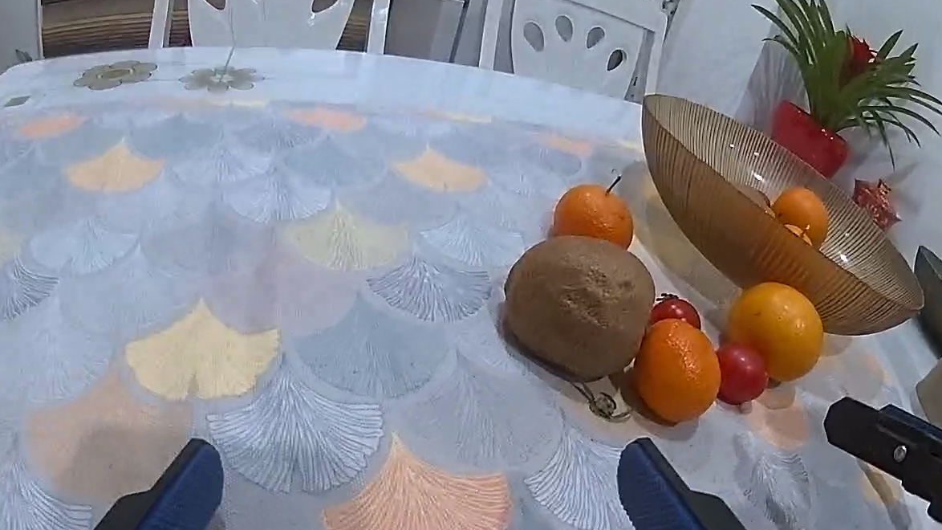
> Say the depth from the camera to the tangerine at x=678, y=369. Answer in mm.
The distance from the camera to the tangerine at x=678, y=369 is 169 millimetres.
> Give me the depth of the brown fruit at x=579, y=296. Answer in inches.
From the lens, the brown fruit at x=579, y=296 is about 6.8 inches away.
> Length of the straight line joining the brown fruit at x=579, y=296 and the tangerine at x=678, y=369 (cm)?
The straight-line distance between the brown fruit at x=579, y=296 and the tangerine at x=678, y=369 is 4.9 centimetres.
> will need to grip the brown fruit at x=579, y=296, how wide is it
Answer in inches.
To grasp the brown fruit at x=579, y=296, the gripper must open about 2.2 inches.
